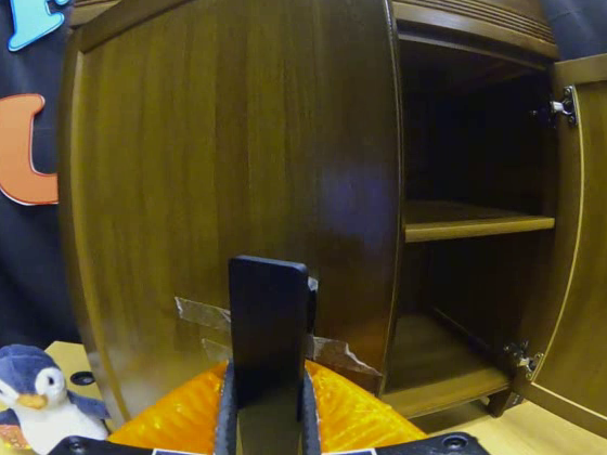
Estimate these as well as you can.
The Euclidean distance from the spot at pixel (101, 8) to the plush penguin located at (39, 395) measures 438 mm.
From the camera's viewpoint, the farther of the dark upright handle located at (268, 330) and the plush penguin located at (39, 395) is the plush penguin.
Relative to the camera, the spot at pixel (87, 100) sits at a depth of 216 mm.
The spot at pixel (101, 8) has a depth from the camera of 203 mm.
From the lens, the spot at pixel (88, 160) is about 225 mm away.
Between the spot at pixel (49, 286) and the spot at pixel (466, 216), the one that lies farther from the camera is the spot at pixel (49, 286).
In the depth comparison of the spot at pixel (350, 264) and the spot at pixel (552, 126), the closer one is the spot at pixel (350, 264).
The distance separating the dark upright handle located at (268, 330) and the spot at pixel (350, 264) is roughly 47 mm.
